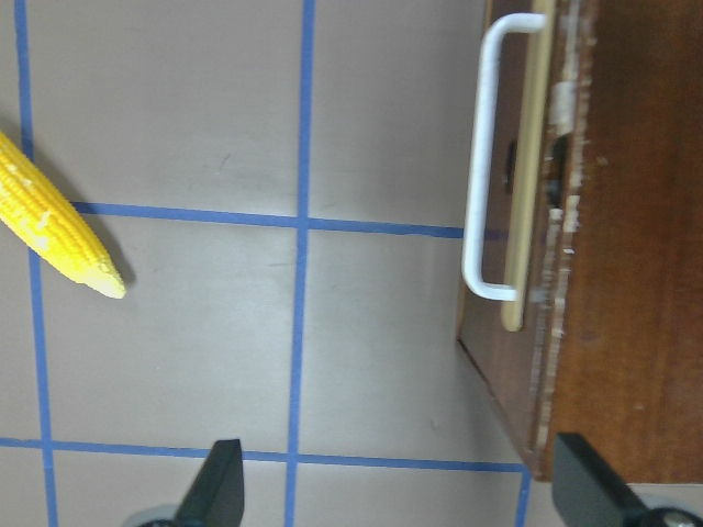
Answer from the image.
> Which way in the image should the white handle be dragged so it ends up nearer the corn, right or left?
left
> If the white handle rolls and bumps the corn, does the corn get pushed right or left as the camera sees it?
left
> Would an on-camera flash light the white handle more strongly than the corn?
yes
